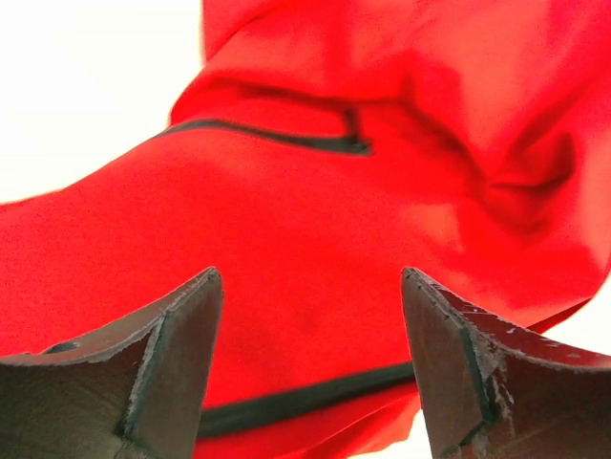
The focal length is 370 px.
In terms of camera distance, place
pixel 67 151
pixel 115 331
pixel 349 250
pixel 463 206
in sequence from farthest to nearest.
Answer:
pixel 67 151, pixel 463 206, pixel 349 250, pixel 115 331

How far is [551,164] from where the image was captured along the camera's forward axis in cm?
21.8

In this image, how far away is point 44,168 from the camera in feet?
0.841

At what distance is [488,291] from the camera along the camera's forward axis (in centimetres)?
20.1

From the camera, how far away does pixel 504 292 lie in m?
0.203

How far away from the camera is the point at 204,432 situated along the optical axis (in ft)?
0.499

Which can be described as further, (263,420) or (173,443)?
(263,420)

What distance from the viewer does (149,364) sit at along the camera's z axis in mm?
83

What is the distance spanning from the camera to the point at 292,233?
0.191 meters

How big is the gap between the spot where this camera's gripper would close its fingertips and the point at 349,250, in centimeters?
4.9

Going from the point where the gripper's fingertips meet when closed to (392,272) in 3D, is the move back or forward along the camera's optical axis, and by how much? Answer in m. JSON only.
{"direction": "forward", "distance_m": 0.045}

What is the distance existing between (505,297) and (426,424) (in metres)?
0.111

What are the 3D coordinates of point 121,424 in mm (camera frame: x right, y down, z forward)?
(-37, 37, 71)

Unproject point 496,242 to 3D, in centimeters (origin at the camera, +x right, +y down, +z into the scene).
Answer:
(11.2, 0.7, 22.3)

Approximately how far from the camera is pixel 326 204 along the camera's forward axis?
198 mm

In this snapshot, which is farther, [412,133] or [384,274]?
[412,133]

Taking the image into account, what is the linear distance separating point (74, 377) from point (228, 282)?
0.402 feet

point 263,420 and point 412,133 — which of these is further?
point 412,133

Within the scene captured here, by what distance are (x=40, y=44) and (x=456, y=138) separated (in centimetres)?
30.7

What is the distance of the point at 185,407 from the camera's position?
0.347 feet

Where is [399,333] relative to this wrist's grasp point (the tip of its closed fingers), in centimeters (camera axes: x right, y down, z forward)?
(4.3, 3.2, 3.5)

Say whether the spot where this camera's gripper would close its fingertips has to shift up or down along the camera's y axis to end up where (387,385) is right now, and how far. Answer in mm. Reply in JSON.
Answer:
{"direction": "down", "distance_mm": 54}

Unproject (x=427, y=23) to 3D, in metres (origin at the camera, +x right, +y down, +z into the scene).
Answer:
(0.067, -0.118, 0.212)

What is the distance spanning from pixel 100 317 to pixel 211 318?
6.5 cm

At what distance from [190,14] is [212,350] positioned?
30.6cm

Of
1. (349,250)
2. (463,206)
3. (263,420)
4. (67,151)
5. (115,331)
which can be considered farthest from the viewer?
(67,151)

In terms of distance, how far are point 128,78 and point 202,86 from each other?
12.7cm
